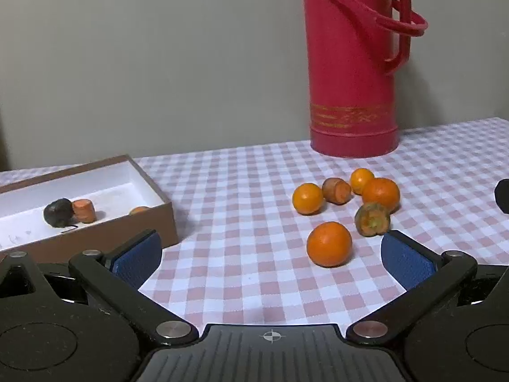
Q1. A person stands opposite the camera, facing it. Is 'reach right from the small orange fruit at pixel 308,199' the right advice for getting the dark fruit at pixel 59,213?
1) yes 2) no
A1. 1

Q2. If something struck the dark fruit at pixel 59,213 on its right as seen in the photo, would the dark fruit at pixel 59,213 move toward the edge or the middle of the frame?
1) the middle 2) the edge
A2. 2

